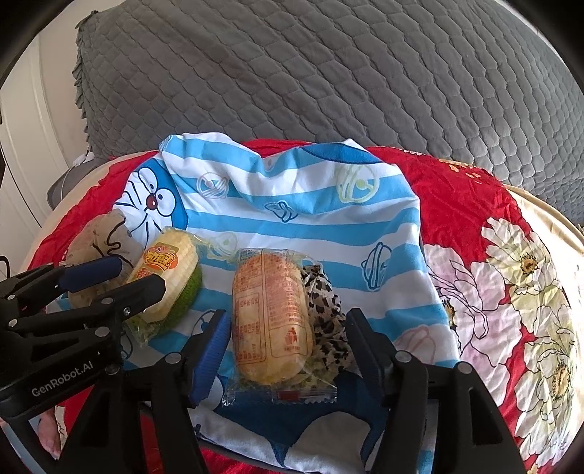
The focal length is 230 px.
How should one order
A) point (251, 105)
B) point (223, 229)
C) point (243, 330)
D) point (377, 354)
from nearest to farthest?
point (377, 354) → point (243, 330) → point (223, 229) → point (251, 105)

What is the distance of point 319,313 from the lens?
0.125 m

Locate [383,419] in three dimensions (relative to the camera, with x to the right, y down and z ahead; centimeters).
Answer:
(4.9, 8.7, 8.6)

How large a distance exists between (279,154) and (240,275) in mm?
132

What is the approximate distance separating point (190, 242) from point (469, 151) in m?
0.543

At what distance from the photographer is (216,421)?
0.088m

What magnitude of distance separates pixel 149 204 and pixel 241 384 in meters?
0.232

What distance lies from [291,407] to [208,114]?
51.6cm

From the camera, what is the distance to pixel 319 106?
0.355 m

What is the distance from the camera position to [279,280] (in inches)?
4.86

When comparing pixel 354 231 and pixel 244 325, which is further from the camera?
pixel 354 231

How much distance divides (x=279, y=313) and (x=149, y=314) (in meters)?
0.097

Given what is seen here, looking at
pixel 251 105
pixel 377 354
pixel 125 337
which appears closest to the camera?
pixel 377 354

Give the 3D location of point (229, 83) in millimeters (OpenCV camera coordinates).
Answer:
(-123, -346, 343)

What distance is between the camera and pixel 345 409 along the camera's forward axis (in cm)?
10.5

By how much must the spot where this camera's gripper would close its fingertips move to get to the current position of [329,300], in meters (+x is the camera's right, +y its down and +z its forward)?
(0.023, -0.009, 0.004)

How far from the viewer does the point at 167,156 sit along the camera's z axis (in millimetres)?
199

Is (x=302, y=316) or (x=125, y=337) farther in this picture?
(x=125, y=337)

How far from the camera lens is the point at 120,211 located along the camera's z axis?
0.165 m

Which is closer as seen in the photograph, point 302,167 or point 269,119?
point 302,167

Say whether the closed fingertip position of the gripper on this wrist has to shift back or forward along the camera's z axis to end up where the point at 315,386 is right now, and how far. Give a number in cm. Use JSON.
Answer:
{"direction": "back", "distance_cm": 3.6}

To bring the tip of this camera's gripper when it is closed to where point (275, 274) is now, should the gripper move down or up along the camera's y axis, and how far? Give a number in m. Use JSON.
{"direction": "up", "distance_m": 0.026}

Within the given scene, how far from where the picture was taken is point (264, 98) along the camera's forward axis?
0.360 m

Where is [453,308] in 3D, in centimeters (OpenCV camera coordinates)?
(13.5, 4.4, 14.5)

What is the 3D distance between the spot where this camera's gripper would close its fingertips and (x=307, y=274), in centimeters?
2.9

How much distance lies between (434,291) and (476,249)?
127mm

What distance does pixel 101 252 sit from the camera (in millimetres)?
136
